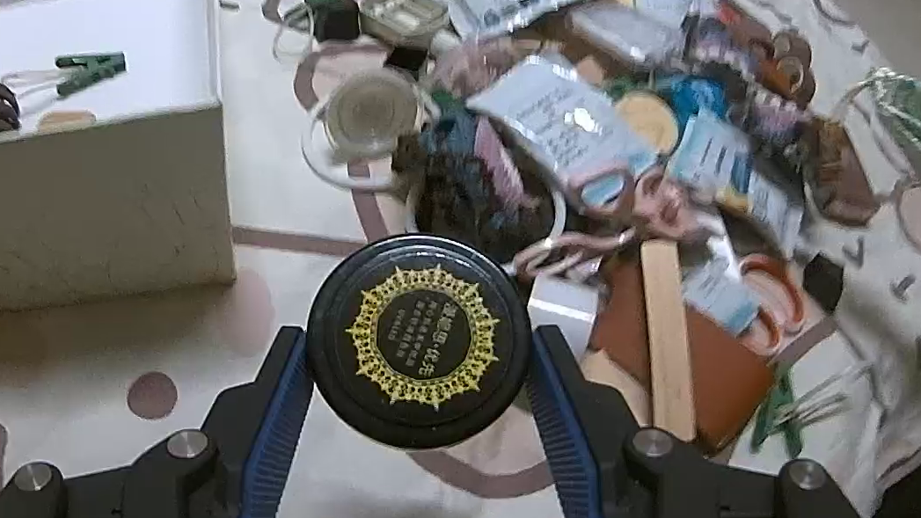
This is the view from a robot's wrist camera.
Is the breadth of the gold-printed lid located at (418, 342) smaller than 0.071 m? Return a boolean. true
Between the gold-printed lid located at (418, 342) and the green clip located at (92, 68), what's the distance? 0.313 m
How far is the patterned bedspread located at (25, 437) from the open white box located at (7, 208)? 0.104 m
How far back from the lens is the patterned bedspread located at (25, 437)? 0.173 m
